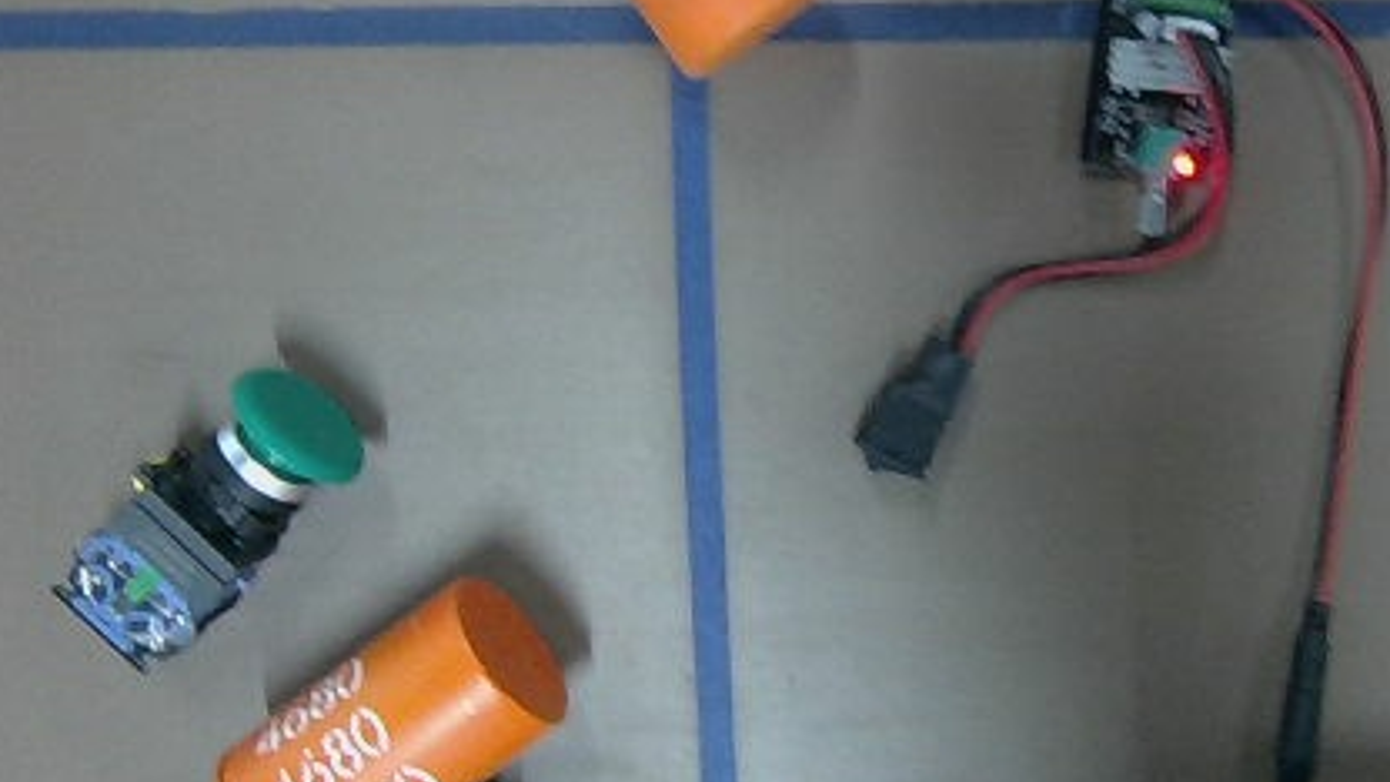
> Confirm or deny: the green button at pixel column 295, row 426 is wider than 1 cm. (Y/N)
Y.
